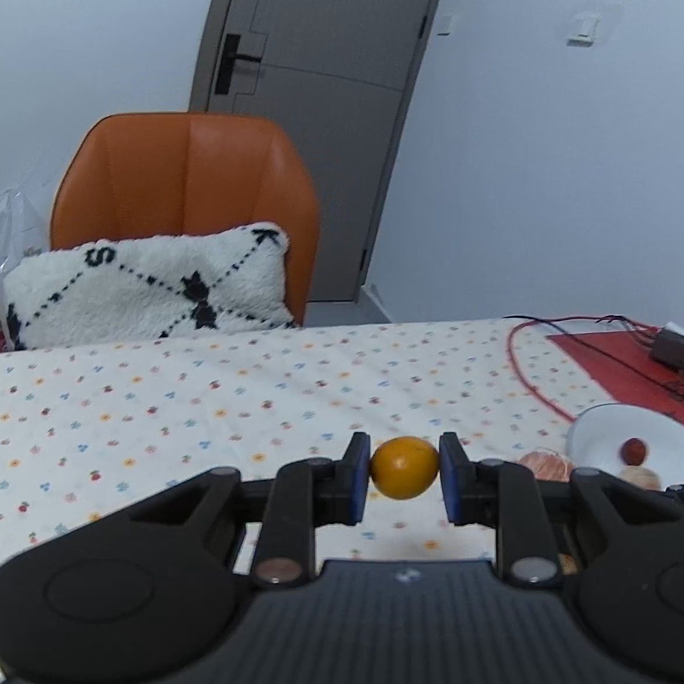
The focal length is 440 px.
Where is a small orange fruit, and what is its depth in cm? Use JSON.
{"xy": [404, 465], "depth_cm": 13.3}
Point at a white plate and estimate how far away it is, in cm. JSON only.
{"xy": [680, 456], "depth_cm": 34.7}
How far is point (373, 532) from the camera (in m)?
0.245
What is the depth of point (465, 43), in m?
1.331
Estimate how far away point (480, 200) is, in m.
1.351
